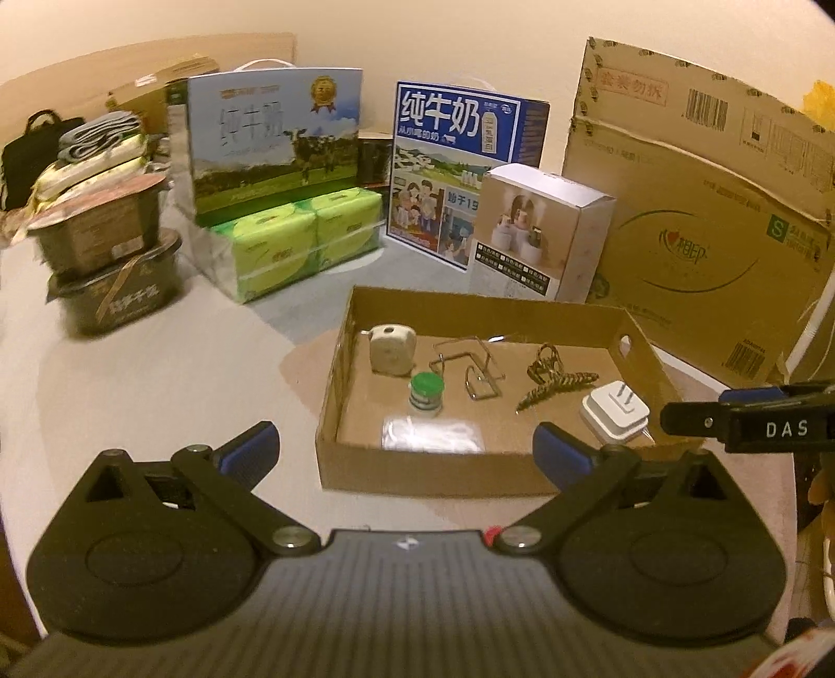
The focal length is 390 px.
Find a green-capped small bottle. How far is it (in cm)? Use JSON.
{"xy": [427, 395], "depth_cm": 33.9}
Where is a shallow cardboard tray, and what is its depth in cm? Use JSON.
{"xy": [418, 472], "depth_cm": 26.2}
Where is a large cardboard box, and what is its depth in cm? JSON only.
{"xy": [705, 219], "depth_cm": 36.4}
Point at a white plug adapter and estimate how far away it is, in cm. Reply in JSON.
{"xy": [616, 412], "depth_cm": 33.4}
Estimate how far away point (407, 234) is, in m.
0.649
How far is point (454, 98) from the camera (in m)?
0.477
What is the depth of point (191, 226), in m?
0.487
